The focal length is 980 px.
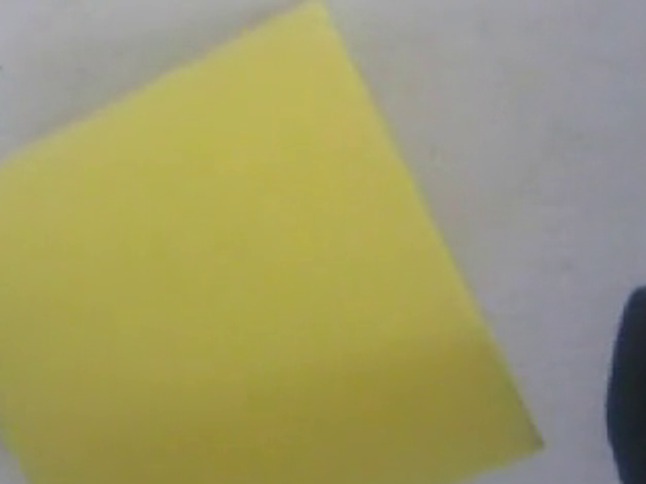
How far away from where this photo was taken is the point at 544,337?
7.27 inches

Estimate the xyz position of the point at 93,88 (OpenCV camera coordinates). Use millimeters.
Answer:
(-42, -28, 175)

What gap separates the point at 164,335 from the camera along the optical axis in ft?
0.388

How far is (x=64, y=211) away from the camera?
11.6cm

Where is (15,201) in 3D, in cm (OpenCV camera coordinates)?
(-3.7, -0.5, 11.5)

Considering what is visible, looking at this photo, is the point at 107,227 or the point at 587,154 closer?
the point at 107,227

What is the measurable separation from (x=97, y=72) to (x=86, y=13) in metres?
0.011

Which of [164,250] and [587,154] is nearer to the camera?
[164,250]

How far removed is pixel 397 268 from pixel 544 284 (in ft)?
0.229

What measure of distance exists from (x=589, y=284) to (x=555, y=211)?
0.015 meters

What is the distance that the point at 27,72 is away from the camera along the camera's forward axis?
0.174 metres

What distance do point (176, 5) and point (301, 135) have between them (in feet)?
0.219

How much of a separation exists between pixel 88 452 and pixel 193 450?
1.3 cm

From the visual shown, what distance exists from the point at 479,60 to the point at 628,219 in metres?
0.039

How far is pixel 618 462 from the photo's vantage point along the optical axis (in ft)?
0.399

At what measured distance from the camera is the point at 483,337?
4.86 inches

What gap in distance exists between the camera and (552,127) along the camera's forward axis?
17.8 centimetres

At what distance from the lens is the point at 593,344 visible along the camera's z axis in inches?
7.29

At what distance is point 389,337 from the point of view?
0.121 m

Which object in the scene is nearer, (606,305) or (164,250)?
(164,250)

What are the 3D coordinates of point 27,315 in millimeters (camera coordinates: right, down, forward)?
(-35, 9, 116)
